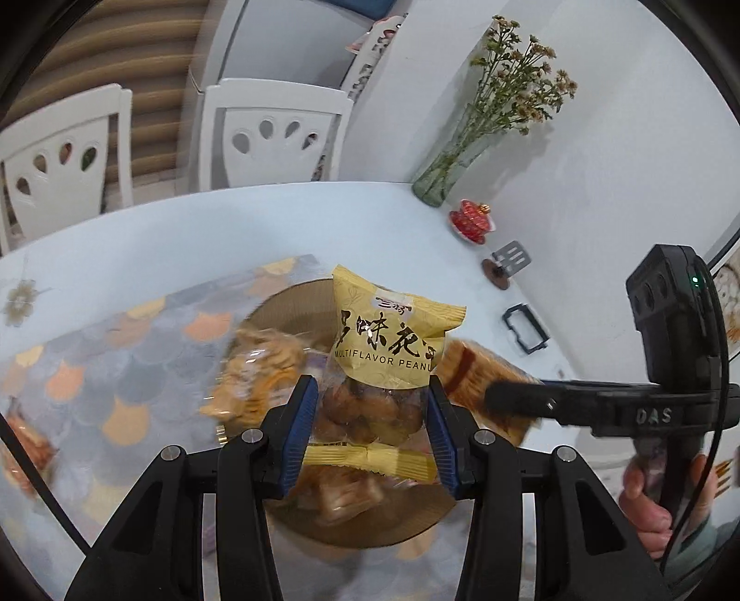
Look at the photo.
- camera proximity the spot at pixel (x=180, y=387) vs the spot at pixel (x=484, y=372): The spot at pixel (x=484, y=372).
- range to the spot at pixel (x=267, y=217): 16.6 inches.
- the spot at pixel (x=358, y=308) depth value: 4.6 inches.
